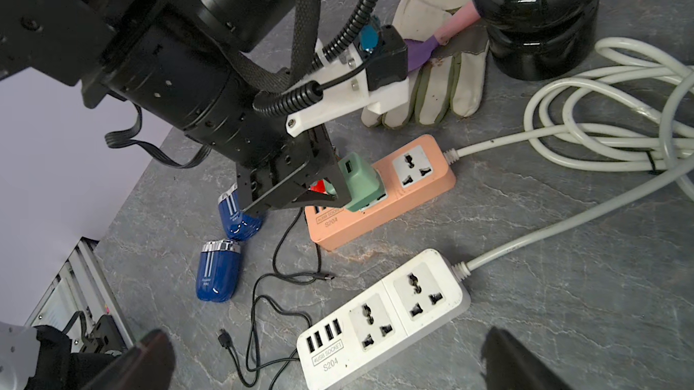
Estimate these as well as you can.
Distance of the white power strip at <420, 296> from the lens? 28.8 cm.
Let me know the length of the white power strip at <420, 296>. 15.8 cm.
